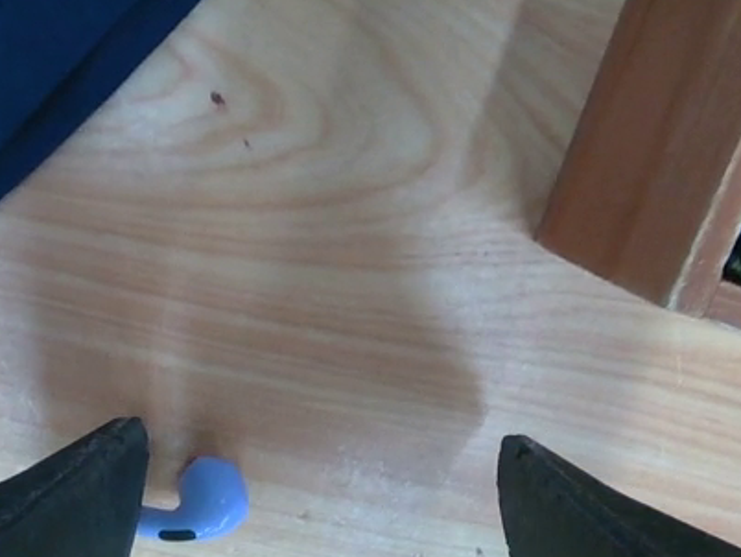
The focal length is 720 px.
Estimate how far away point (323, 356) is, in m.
0.152
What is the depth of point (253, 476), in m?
0.159
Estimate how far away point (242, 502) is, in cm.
15.3
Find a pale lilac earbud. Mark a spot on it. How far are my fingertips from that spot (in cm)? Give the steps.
Where the fingertips would meet: at (315, 441), depth ≈ 14.9 cm
Pale lilac earbud: at (211, 487), depth ≈ 14.9 cm
Forward = object depth - fingertip depth = 14.9 - 14.9 = 0.0 cm
Right of the fingertips ≈ -2.2 cm
Down from the fingertips ≈ 1.0 cm
Straight-line distance = √(forward² + right² + down²) = √(0.0² + (-2.2)² + 1.0²) = 2.4 cm
